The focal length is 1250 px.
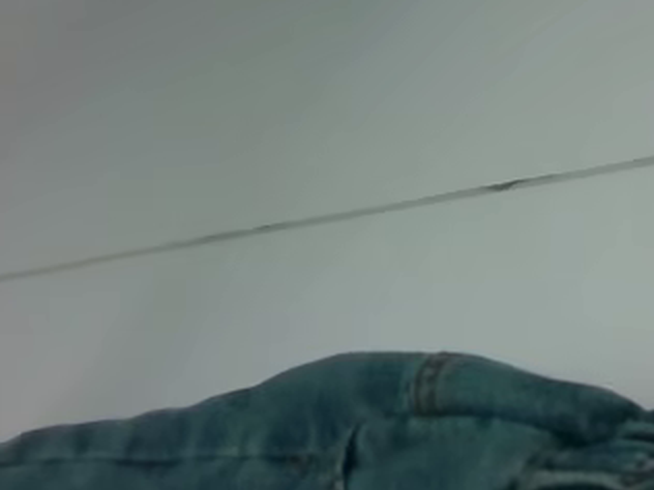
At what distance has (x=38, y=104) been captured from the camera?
31.48 inches

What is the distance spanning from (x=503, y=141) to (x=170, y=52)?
325 millimetres

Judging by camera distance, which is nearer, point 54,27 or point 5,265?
point 5,265

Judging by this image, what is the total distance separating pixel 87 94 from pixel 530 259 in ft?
1.40

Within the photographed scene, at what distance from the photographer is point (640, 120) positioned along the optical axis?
44.4 centimetres

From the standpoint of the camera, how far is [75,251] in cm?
60.0

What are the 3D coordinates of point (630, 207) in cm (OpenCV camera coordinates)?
(9.9, -1.2, 40.8)

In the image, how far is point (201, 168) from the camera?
0.60 meters

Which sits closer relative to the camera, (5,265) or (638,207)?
(638,207)

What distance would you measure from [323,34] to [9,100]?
0.28 meters

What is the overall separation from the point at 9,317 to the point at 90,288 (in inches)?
1.80

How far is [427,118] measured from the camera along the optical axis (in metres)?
0.53

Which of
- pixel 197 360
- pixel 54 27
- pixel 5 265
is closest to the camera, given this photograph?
pixel 197 360

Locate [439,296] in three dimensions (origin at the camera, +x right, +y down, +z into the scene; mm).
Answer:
(38, 18, 424)

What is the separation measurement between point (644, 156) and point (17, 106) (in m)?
0.50

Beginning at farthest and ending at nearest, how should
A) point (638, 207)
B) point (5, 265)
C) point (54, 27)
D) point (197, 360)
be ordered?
1. point (54, 27)
2. point (5, 265)
3. point (197, 360)
4. point (638, 207)

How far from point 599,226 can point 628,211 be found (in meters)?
0.01

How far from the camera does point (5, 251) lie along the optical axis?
64.3 centimetres

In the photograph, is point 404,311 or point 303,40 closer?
point 404,311

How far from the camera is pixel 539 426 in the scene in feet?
0.89

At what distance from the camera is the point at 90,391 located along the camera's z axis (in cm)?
49.2

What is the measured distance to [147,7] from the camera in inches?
33.38

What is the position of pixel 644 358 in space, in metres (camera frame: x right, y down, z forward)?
(0.089, 0.032, 0.351)
